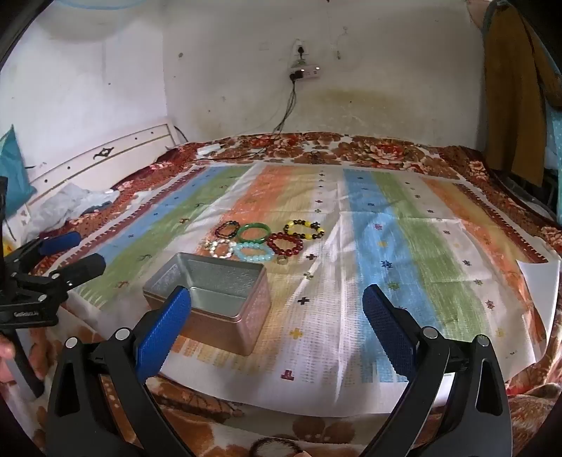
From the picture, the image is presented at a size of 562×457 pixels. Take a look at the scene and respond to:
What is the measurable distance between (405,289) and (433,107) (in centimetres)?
115.0

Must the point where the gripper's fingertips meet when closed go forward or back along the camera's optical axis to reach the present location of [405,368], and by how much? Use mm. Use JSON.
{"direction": "back", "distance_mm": 70}

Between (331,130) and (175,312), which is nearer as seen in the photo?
(175,312)

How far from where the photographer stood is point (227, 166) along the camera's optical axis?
3.022 ft

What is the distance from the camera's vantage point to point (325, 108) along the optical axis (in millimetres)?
1028

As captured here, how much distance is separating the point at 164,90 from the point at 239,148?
80.9 centimetres

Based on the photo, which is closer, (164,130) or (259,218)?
(259,218)

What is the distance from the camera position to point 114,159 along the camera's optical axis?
2.841 feet

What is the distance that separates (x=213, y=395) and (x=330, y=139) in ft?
3.77

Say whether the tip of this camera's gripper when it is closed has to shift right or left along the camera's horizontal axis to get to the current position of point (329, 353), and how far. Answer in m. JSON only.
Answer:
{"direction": "right", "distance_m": 0.055}

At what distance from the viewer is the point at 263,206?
1.860 ft

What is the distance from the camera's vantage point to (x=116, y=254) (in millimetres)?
393

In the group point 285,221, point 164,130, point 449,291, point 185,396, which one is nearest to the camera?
point 185,396

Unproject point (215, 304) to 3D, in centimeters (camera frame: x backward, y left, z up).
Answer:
(-28.7, 9.2, -10.5)

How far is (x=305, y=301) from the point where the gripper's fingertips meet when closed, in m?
0.17

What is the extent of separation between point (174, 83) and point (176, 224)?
1263 millimetres

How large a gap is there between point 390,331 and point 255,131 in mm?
1303

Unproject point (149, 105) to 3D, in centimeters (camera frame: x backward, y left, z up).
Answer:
(-105.8, 86.3, 82.1)

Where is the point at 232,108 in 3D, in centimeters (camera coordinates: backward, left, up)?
(-114.6, 29.1, 74.3)

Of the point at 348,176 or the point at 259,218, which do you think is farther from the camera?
the point at 348,176

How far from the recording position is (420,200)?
0.57 m

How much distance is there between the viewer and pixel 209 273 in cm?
29.2

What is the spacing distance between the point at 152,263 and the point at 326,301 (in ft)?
1.07

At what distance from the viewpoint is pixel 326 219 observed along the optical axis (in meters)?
0.49

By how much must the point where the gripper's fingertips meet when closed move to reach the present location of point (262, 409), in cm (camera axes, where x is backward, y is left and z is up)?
(-2.9, 1.8, -14.0)

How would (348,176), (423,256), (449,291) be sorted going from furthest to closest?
(348,176)
(423,256)
(449,291)

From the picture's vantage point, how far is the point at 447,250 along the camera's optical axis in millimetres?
352
